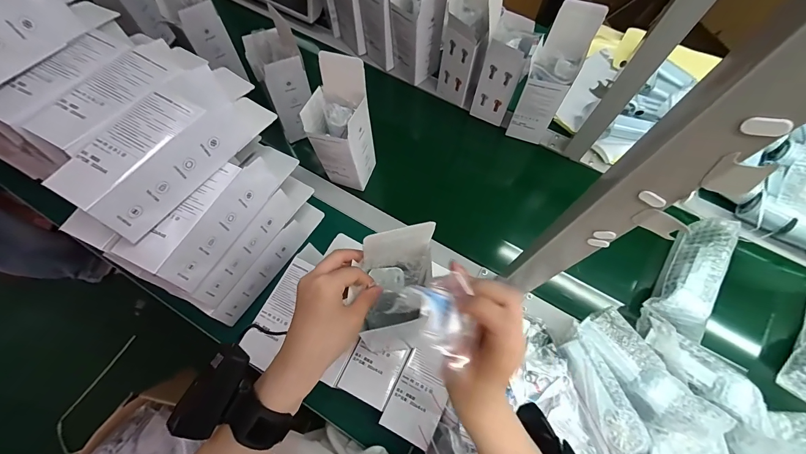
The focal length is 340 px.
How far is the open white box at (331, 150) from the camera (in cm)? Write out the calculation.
Edge pixels: (326, 51), (344, 186)
Actual span ~ 23.1 cm
Span in the image = sqrt((344 - 326)**2 + (186 - 51)**2) = 136 px
Distance from the camera = focal length * actual span / span in the image = 340 * 23.1 / 136 = 57.8 cm
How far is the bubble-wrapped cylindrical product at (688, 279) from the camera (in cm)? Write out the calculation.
Edge pixels: (721, 218), (680, 334)
Actual span ~ 20.4 cm
Span in the image = sqrt((721 - 680)**2 + (334 - 218)**2) = 123 px
Distance from the camera = focal length * actual span / span in the image = 340 * 20.4 / 123 = 56.4 cm
